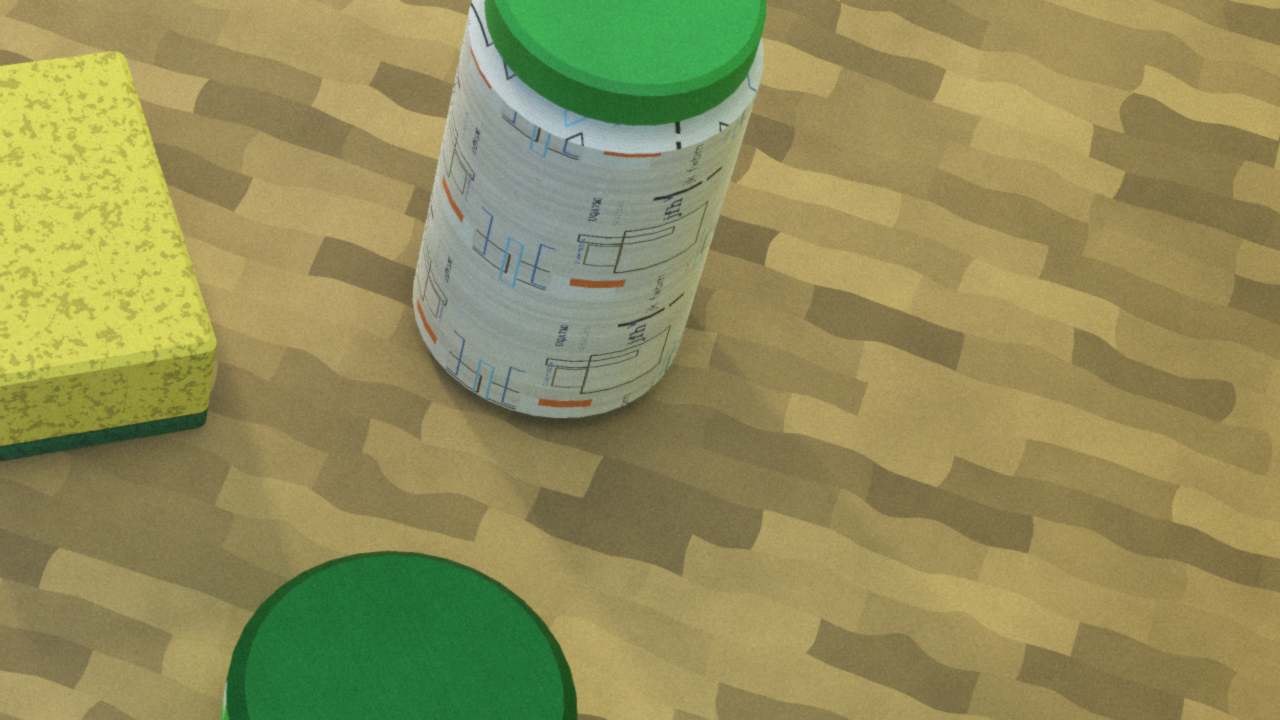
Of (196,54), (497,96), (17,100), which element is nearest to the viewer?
(497,96)

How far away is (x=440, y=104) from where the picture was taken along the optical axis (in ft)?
3.369

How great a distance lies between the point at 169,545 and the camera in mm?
924

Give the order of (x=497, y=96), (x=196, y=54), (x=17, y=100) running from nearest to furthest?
(x=497, y=96), (x=17, y=100), (x=196, y=54)

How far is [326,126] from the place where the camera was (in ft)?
3.329

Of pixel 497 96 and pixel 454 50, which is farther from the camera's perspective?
pixel 454 50

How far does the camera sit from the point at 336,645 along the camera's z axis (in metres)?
0.873

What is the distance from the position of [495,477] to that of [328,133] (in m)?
0.122

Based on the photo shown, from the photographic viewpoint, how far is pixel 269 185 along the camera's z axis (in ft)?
3.277

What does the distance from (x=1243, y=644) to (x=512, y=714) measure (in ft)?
0.698

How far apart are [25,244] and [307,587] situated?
122mm

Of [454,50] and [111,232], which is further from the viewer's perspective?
[454,50]

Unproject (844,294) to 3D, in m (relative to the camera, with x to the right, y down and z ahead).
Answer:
(0.057, -0.018, 1.011)

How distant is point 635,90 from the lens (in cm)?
86.1

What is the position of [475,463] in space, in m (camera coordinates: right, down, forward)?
(-0.043, 0.027, 0.955)

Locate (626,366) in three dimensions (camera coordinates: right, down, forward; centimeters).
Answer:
(-0.4, 0.2, 95.1)

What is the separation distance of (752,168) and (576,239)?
14.3cm

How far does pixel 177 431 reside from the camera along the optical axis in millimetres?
943

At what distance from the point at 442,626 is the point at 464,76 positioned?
0.445 feet

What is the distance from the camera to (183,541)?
3.035 feet

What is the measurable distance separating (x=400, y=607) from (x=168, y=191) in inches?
5.46

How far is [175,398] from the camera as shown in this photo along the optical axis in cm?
93.1
